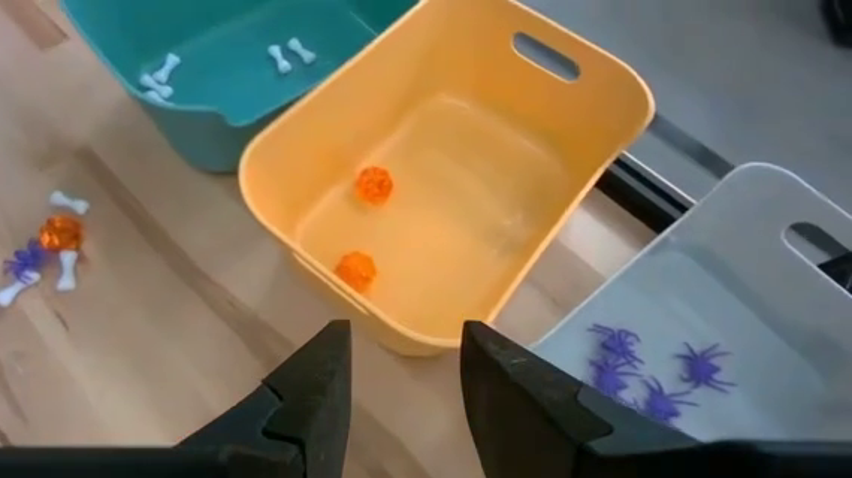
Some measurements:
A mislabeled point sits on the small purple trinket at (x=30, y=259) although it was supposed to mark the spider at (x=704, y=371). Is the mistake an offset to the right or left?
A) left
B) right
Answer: A)
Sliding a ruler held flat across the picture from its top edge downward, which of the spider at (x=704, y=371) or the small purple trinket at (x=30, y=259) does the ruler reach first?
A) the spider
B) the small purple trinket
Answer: B)
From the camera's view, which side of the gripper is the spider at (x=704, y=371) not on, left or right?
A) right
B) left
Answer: B)
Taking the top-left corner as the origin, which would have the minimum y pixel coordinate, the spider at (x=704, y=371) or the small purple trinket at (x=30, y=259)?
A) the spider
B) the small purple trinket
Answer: B)
